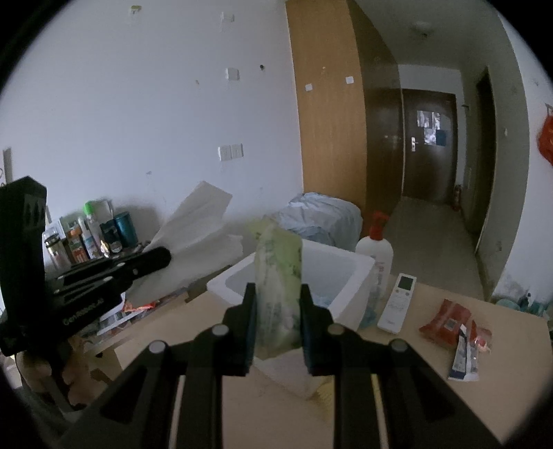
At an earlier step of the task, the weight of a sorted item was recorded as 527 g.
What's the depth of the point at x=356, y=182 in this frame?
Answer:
The point at x=356, y=182 is at a depth of 1.54 m.
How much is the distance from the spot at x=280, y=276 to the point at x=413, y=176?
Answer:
A straight line from the spot at x=280, y=276 to the point at x=413, y=176 would be 4.04 m long.
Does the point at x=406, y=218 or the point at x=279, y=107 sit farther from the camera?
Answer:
Comparing the point at x=406, y=218 with the point at x=279, y=107, the object at greater depth is the point at x=406, y=218.
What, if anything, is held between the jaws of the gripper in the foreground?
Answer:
The gripper is holding a crumpled, translucent item with a pale green tint.
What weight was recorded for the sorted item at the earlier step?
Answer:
The recorded weight was 527 g.
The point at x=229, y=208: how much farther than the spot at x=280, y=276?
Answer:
The depth offset of the point at x=229, y=208 relative to the spot at x=280, y=276 is 1.20 m.
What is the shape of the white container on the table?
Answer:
The white container is box-shaped, with an open top.
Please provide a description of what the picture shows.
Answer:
The picture shows black grippers working over a light wooden table that bears a white container, a bottle with a red top and various small items, with a white wall and a hallway leading to a dark door in the background.
